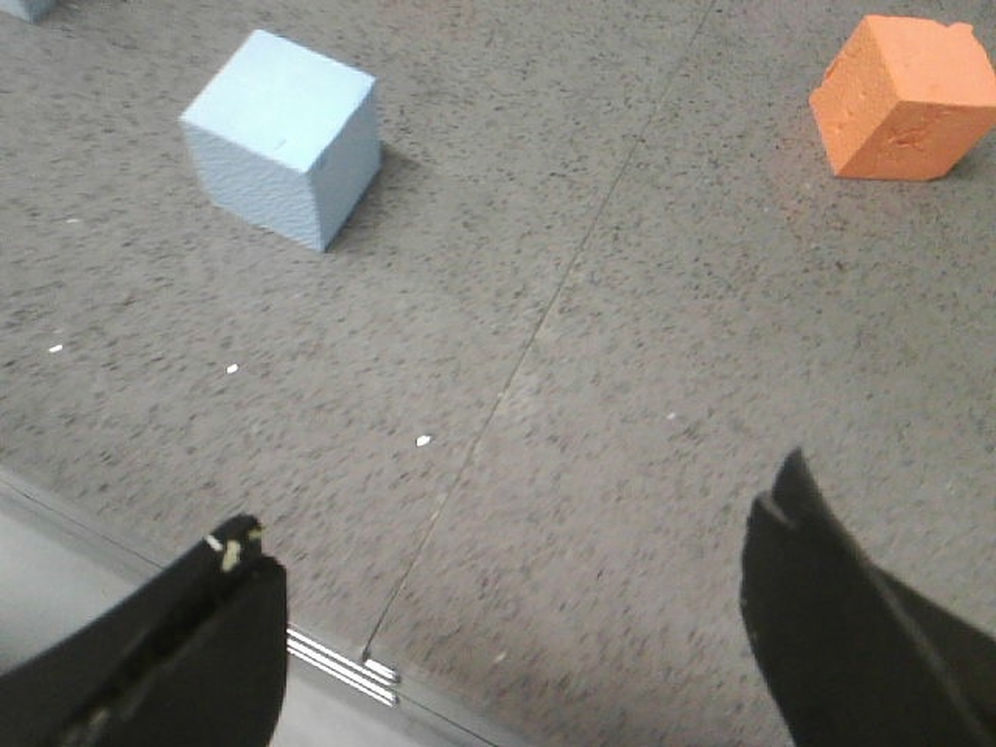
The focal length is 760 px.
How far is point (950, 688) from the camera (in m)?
0.067
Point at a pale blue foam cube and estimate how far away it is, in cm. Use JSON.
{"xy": [282, 128], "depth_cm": 31.7}
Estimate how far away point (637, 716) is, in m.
0.291
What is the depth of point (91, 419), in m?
0.316
